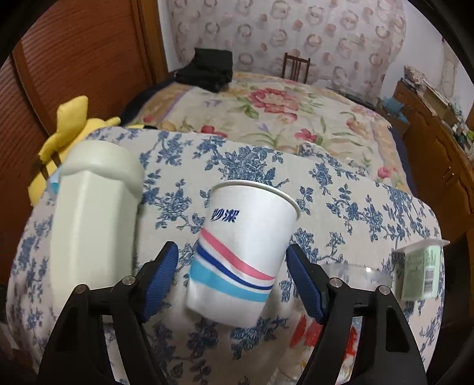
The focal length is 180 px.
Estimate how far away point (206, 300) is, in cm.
9.0
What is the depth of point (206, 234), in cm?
10.8
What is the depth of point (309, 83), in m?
1.453
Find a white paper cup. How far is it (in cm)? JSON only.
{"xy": [247, 230], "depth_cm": 9.9}
